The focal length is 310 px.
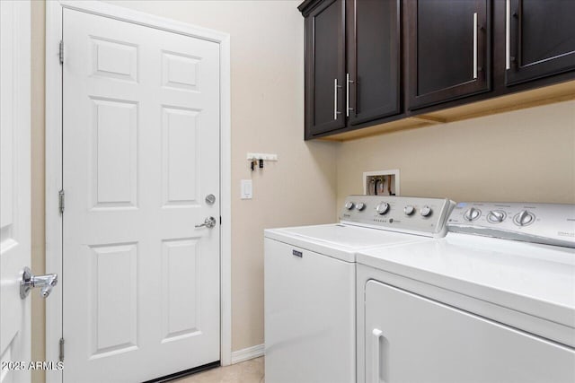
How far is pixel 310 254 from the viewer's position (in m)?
1.31

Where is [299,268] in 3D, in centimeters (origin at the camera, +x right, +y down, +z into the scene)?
(5, 34, 137)

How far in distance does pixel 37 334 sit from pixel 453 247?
6.31ft

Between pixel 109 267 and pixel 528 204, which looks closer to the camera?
pixel 528 204

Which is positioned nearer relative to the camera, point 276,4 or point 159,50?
point 159,50

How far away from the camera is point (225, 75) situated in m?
1.95

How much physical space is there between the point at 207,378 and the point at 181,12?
85.8 inches

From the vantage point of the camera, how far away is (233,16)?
199 cm

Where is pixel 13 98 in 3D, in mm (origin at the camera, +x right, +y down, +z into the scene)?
(-559, -191, 632)

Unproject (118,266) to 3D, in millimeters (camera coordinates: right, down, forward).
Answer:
(-919, 410, 1680)

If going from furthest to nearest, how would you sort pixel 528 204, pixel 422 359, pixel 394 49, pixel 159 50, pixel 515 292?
pixel 159 50 → pixel 394 49 → pixel 528 204 → pixel 422 359 → pixel 515 292

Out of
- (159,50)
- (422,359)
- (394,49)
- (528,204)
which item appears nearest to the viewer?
(422,359)

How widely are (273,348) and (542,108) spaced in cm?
165

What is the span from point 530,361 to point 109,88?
1986mm

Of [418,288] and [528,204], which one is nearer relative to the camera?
[418,288]

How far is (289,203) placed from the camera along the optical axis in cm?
221

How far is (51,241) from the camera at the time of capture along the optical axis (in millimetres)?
1514

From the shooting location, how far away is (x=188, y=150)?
186 cm

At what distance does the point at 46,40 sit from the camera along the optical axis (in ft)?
4.94

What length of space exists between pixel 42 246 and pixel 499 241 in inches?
79.2

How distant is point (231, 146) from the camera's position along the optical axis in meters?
1.98

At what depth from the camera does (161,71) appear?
5.85 feet

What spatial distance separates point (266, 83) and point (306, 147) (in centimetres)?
53
